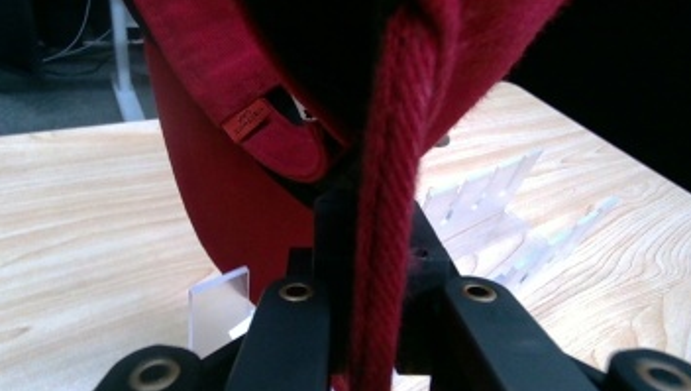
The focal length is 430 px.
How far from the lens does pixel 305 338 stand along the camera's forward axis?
62mm

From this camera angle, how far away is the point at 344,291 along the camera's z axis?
0.264 feet

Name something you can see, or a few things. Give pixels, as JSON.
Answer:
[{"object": "small red tag", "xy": [246, 120]}, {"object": "ribbed band", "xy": [385, 262]}, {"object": "clear plastic rack", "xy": [493, 219]}]

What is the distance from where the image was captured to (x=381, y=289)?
0.065 meters

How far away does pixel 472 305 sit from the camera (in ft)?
0.233

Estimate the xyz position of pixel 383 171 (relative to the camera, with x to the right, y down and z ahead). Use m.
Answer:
(0.005, -0.003, 0.060)

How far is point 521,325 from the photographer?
0.066 metres

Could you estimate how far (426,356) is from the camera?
8.1 cm

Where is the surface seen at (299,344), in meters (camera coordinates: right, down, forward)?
(-0.007, 0.021, 0.060)

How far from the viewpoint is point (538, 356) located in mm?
59

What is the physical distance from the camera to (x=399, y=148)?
59 millimetres
